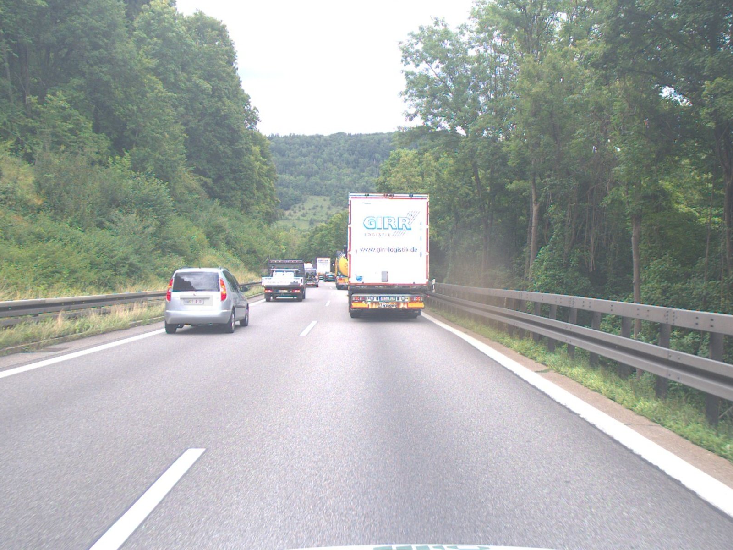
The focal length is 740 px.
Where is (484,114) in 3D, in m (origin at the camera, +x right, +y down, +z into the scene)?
(6.56, -8.50, 40.89)

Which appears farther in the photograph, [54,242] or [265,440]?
[54,242]

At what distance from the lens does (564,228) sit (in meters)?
28.4

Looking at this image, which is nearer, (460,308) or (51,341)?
(51,341)

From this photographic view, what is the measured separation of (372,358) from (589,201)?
17246 mm

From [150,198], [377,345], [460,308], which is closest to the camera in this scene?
[377,345]

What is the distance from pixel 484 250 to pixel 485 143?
10.0 metres

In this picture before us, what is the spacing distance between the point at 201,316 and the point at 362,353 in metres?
5.08

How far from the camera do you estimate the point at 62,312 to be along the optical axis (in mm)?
17594

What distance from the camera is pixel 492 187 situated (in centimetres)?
4535

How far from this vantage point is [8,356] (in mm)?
13386

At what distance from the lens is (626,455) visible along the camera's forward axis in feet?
20.3

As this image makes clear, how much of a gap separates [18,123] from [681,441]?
49.8 metres

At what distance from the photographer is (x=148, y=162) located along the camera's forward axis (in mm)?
54527

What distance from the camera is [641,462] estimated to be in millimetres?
5975

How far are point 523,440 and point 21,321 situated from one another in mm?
11847

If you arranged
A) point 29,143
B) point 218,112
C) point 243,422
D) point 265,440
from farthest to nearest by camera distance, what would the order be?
point 218,112, point 29,143, point 243,422, point 265,440

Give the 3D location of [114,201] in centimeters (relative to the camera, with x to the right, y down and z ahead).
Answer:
(-1427, -395, 4247)

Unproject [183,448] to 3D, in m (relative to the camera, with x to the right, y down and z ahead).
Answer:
(-1.56, 1.41, 6.37)

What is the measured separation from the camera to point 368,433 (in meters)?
6.96

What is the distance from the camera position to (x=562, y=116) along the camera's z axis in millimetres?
30383

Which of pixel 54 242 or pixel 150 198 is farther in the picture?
pixel 150 198

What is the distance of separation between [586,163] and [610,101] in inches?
163
